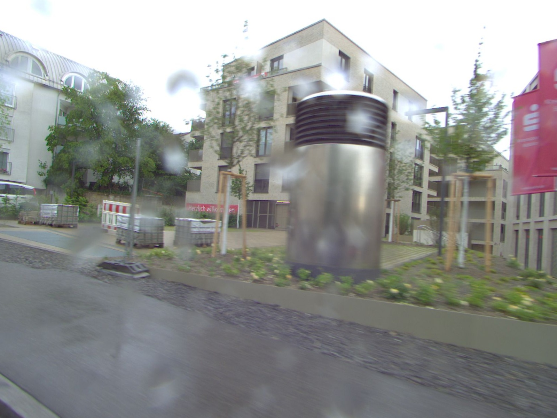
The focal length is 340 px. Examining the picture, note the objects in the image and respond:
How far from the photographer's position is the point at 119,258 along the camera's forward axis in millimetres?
7622

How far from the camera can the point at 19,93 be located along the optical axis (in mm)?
29869

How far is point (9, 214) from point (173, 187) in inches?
1023

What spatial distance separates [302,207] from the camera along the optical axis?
19.6ft

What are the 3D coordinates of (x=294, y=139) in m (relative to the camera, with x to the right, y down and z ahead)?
(0.32, -1.31, 6.77)

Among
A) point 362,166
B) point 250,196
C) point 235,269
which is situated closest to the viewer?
point 362,166

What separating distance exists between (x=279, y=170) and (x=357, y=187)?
21.6 m

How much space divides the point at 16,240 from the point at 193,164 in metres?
24.9

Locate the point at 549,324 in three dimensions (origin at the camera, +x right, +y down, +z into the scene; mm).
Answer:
(3300, 1349, 4205)

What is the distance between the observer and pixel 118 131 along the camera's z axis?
31570 millimetres

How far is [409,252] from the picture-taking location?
38.2 feet

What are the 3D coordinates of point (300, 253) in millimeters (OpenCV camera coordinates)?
(383, 728, 5808)

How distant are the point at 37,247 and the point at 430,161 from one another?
41.1 m

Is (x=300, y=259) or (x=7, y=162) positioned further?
(x=7, y=162)

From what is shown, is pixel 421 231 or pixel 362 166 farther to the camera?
pixel 421 231

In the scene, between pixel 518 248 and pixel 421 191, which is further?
pixel 421 191

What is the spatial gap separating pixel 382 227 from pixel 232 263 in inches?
117

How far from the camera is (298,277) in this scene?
592cm

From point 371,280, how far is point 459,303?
139cm

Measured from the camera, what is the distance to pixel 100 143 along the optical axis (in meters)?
30.1

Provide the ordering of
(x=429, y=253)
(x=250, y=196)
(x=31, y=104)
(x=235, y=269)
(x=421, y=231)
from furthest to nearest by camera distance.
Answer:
1. (x=31, y=104)
2. (x=250, y=196)
3. (x=421, y=231)
4. (x=429, y=253)
5. (x=235, y=269)

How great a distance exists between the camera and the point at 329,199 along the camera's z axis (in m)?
5.73

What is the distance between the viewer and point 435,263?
883 centimetres
